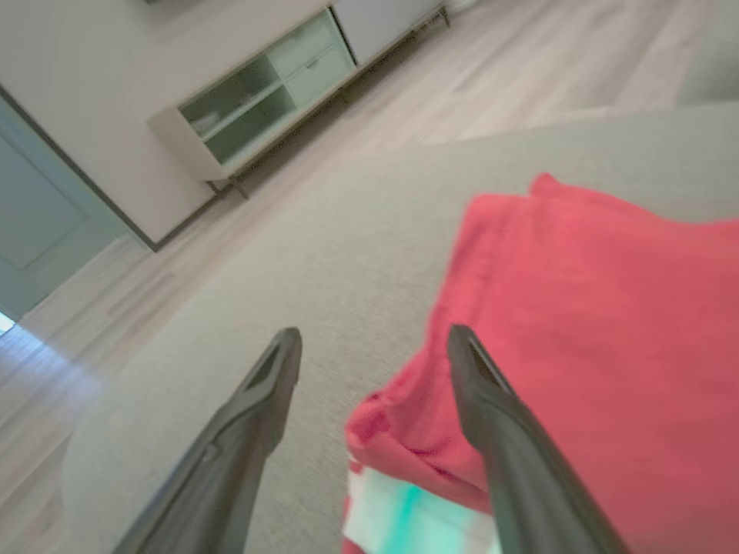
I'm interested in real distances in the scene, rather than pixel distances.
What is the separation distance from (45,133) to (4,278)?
107.5cm

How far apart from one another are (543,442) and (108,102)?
229.9 cm

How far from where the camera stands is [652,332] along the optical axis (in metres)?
0.10

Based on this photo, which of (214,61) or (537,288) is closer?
(537,288)

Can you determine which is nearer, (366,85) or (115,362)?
(115,362)

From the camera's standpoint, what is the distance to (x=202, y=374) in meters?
0.28

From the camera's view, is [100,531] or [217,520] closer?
[217,520]

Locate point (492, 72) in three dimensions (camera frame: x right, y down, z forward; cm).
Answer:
(51.1, -84.8, 163.4)

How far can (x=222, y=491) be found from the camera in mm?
62

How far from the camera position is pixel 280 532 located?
6.27 inches

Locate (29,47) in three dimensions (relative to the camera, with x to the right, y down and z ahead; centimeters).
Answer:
(-143.0, -97.0, 159.2)

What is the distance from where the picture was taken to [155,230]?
203.1cm

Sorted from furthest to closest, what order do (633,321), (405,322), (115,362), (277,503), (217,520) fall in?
(115,362), (405,322), (277,503), (633,321), (217,520)

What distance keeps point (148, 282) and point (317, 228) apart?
1.75 m

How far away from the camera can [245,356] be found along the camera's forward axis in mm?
268

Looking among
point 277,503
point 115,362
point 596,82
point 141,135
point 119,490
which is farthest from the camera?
point 141,135

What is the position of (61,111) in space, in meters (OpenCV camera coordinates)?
(-1.374, -0.739, 1.705)

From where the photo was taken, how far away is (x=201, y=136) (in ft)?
6.14

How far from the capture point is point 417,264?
9.69 inches

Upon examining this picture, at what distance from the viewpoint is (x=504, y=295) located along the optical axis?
0.13 m

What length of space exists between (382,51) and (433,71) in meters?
0.49

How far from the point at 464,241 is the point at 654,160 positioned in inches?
6.13

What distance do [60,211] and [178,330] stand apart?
8.417 ft
